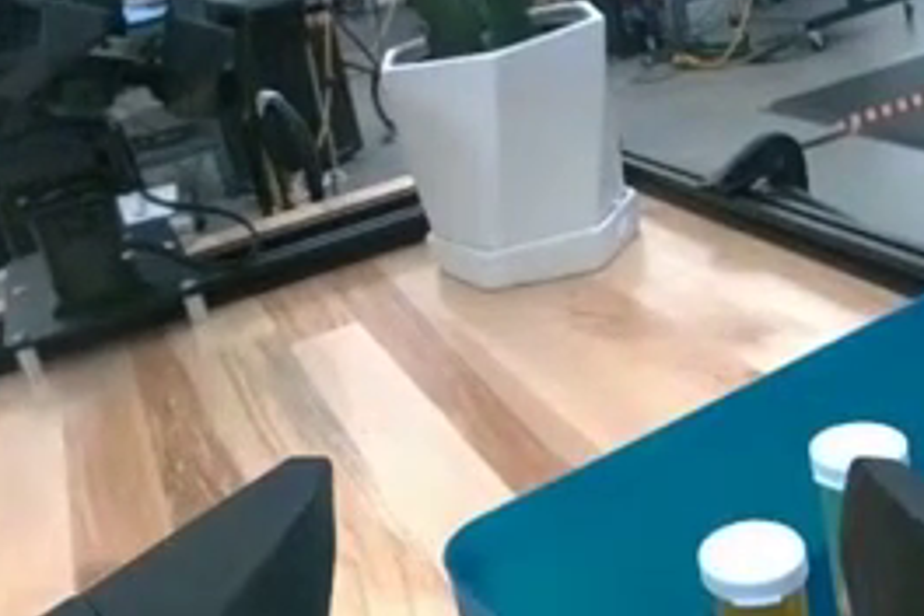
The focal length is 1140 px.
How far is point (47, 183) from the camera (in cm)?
68.4
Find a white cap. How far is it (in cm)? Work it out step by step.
Position in the image: (750, 551)
Edge pixels: (701, 563), (806, 563)
Span in the image = 806 - 701 = 105 px
Actual span: about 2.5 cm
Depth = focal length * actual span / span in the image = 1140 * 2.5 / 105 = 27.1 cm
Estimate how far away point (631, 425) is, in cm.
46.4
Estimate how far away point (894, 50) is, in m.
3.558
